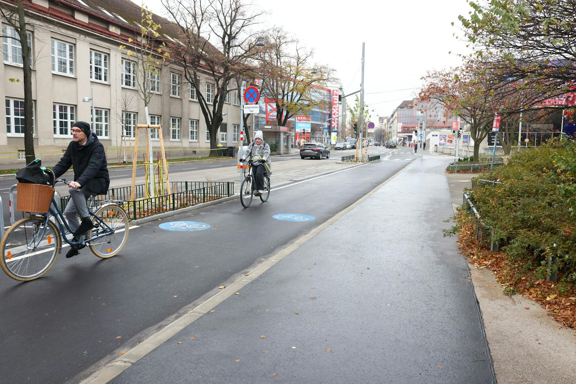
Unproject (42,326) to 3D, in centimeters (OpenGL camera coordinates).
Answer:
(-216, -119, -404)

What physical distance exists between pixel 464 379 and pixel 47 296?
409 centimetres

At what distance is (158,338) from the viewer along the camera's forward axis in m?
3.81

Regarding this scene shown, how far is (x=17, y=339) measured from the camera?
3.78 metres

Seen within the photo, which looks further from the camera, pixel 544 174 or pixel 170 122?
pixel 170 122

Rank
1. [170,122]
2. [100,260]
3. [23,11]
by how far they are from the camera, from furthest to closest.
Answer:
[170,122], [23,11], [100,260]

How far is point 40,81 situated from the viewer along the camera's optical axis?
26.9 m

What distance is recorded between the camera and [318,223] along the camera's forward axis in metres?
9.52

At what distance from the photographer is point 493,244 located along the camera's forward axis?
6465mm

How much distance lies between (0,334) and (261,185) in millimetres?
8315

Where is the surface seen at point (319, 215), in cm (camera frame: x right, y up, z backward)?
(73, -55, -1048)

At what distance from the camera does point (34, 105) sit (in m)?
26.9

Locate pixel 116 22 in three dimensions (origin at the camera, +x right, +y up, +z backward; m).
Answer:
(-12.32, 12.16, -32.88)

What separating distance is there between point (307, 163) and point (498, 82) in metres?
25.0

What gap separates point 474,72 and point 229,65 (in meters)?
29.3

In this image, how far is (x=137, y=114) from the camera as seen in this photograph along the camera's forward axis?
35.3 metres

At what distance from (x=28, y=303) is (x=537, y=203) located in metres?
6.25

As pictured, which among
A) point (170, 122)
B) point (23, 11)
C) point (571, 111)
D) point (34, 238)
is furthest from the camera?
point (170, 122)

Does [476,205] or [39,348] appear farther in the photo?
[476,205]

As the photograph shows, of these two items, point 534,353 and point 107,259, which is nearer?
point 534,353

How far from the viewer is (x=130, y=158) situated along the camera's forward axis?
1312 inches

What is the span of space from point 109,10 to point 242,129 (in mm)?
28900

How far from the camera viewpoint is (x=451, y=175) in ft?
76.2
